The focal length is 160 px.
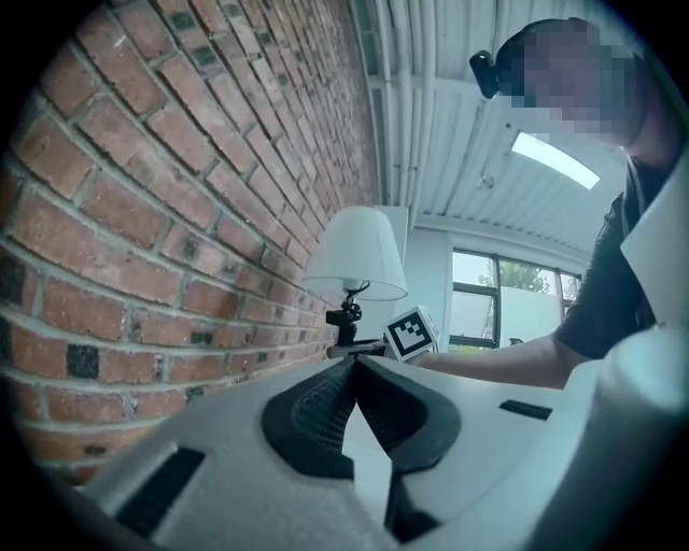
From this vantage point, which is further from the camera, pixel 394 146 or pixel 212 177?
pixel 394 146

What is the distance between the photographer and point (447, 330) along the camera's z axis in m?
1.926

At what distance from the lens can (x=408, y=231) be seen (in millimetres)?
2448

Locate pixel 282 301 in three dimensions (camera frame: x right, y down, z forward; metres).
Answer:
(-0.178, 0.067, 0.416)

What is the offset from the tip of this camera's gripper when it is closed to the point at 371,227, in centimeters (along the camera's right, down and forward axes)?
(3.1, -13.8, 16.2)

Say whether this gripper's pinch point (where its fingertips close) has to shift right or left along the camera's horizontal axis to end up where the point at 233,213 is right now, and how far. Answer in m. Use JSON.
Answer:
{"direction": "left", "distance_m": 0.208}

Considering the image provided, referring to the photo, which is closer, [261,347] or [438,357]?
[438,357]

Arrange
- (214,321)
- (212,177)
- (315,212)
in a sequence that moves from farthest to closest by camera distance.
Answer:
1. (315,212)
2. (214,321)
3. (212,177)

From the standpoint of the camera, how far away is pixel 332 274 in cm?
23.8

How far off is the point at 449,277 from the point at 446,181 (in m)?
1.316

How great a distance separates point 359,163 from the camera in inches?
34.30

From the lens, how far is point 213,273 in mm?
220

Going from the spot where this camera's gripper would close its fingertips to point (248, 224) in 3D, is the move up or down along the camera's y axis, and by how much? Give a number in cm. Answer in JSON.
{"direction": "up", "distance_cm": 15.3}

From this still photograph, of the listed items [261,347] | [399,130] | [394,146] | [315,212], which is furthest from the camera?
[394,146]

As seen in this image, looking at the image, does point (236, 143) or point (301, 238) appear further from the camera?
point (301, 238)

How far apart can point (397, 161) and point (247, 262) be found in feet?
5.442

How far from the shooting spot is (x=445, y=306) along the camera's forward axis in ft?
6.672

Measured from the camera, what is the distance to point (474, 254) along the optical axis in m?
2.408

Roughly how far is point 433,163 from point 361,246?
207.0 centimetres

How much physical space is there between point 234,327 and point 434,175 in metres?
2.376

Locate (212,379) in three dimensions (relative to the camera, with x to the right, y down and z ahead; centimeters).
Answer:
(-24.9, 18.8, 21.6)

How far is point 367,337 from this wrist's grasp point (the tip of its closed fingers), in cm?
82.0

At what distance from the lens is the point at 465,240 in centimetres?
228.1

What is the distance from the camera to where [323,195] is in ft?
1.769

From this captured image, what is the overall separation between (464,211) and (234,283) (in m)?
2.906

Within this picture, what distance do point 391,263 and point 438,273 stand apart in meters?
2.282

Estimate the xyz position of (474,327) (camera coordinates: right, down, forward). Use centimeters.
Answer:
(192.9, 78.8, 210.0)
